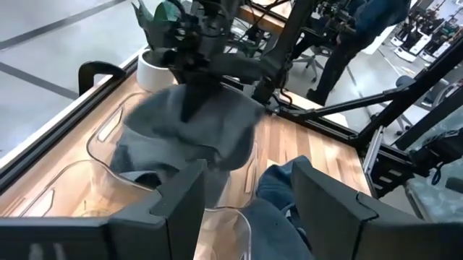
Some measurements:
Q1. Q: lateral offset of the grey hat seen at (189, 130) from the end effector's fingertips.
A1. 8.1 cm to the left

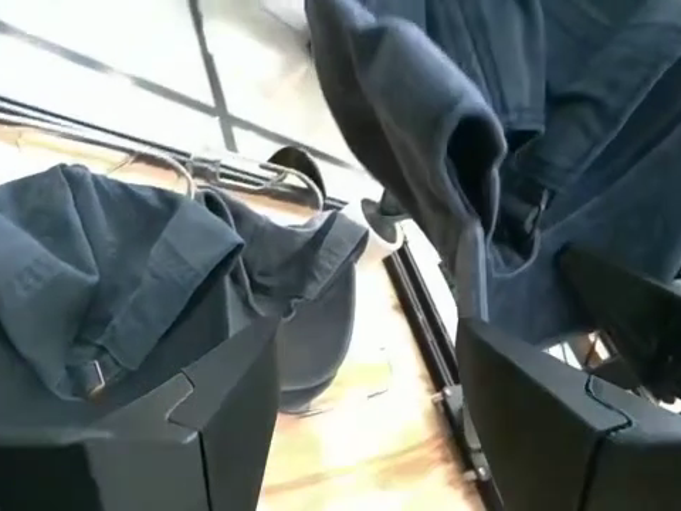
Q2. Q: lateral offset of the hat seen at (546, 158) from the end effector's fingertips.
A2. 8.5 cm to the right

